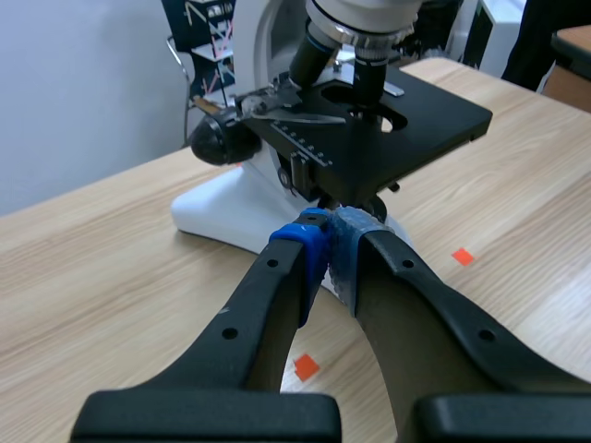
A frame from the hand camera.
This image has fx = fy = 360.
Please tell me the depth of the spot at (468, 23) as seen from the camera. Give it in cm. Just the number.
203.9
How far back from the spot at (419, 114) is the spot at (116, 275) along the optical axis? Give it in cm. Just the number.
14.2
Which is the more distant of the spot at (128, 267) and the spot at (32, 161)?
spot at (32, 161)
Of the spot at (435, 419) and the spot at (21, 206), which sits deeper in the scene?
spot at (21, 206)
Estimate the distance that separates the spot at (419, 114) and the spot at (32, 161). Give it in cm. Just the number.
136.6
